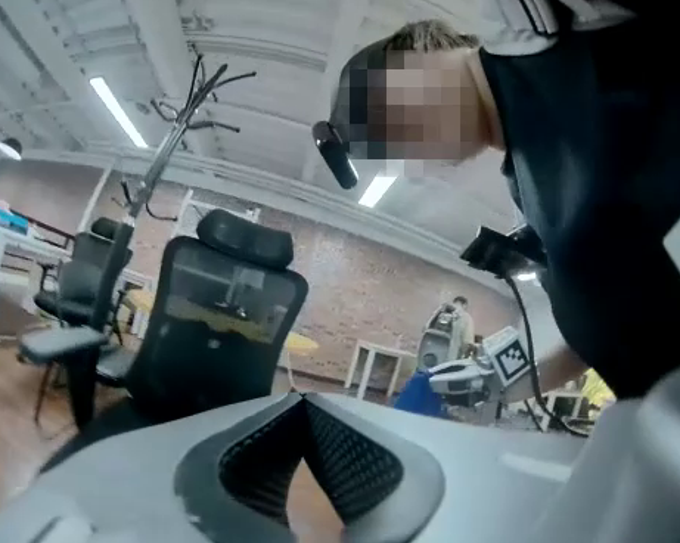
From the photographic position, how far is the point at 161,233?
8.549 ft

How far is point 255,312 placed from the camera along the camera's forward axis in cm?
64.3

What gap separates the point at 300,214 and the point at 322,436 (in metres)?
3.479

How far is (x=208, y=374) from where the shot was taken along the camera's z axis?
0.531m

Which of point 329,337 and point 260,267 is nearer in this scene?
point 260,267

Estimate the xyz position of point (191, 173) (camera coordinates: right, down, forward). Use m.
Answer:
(-2.367, -1.670, 2.954)

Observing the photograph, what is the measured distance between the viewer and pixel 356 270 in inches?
140.00

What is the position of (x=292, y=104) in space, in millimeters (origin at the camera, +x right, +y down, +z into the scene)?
(-459, -1923, 2165)

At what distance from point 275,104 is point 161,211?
2.324 metres

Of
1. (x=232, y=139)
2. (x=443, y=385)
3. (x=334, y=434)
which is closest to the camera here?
(x=334, y=434)

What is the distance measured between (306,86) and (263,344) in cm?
251.5

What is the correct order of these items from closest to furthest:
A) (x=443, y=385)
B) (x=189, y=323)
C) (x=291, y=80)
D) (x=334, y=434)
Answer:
(x=334, y=434) < (x=443, y=385) < (x=189, y=323) < (x=291, y=80)

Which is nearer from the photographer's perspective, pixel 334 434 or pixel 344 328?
pixel 334 434

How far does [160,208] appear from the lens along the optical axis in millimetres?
2689

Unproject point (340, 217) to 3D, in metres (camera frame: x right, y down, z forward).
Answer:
(0.014, -0.871, 3.571)

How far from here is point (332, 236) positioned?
3543 millimetres

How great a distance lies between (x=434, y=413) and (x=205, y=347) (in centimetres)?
59.3

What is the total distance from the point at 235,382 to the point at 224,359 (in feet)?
0.257

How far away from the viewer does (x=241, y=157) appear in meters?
3.172

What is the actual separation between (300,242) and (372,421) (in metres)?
3.370

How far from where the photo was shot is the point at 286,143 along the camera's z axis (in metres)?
2.802

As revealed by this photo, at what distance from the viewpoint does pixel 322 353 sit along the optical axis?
3.256 m

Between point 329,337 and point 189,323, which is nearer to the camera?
point 189,323
